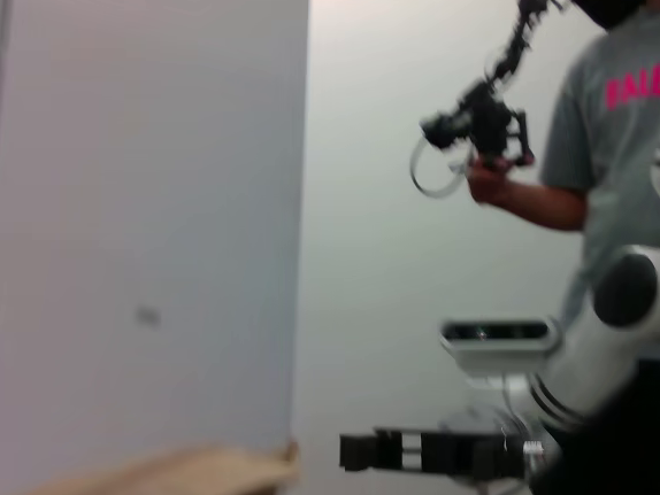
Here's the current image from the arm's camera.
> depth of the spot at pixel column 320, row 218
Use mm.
2168 millimetres.
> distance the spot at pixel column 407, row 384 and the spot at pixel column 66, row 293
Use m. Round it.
1.27 metres.
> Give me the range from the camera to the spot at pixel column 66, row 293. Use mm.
962 millimetres.
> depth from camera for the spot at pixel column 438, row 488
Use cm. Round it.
200 centimetres.
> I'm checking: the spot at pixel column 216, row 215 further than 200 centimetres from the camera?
No.
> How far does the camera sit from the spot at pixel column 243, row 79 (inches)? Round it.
42 inches.
